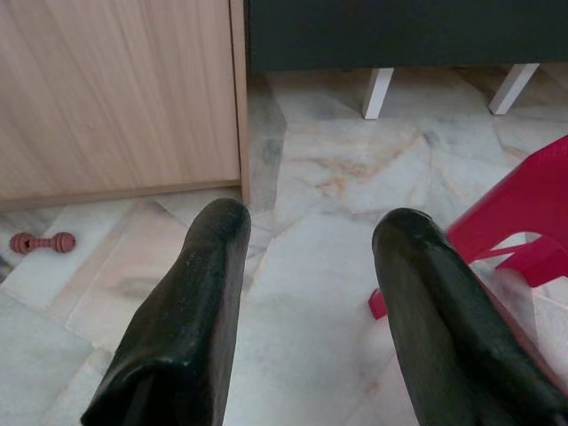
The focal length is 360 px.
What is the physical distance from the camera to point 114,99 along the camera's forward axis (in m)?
0.542

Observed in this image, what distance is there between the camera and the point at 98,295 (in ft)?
2.219

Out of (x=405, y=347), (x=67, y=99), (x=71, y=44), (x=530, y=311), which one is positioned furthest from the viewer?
(x=530, y=311)

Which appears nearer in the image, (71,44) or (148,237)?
(71,44)

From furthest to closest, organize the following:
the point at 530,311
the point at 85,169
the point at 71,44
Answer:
the point at 530,311 > the point at 85,169 > the point at 71,44

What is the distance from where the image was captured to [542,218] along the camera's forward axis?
0.355 meters

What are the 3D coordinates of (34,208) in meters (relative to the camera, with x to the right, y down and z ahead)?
(-0.546, -0.011, 0.771)

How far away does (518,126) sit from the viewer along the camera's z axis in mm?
1074

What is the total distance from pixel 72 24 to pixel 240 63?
0.710 ft

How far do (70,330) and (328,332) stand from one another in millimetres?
465

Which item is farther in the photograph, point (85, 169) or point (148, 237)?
point (148, 237)

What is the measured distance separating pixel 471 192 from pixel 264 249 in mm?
550

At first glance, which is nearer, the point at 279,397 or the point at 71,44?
the point at 71,44

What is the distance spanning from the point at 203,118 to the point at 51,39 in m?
0.227

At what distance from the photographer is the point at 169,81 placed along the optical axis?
1.749 feet

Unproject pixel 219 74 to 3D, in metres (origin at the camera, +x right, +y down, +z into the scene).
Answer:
(-0.101, -0.208, 0.540)

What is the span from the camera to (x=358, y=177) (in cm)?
90.0

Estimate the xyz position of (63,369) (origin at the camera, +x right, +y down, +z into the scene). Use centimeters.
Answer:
(-37.4, 26.3, 59.9)

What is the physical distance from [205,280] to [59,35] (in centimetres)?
53.1

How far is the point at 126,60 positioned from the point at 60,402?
538 mm

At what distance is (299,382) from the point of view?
611 mm

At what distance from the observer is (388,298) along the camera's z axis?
0.313 feet

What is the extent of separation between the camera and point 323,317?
0.682 m
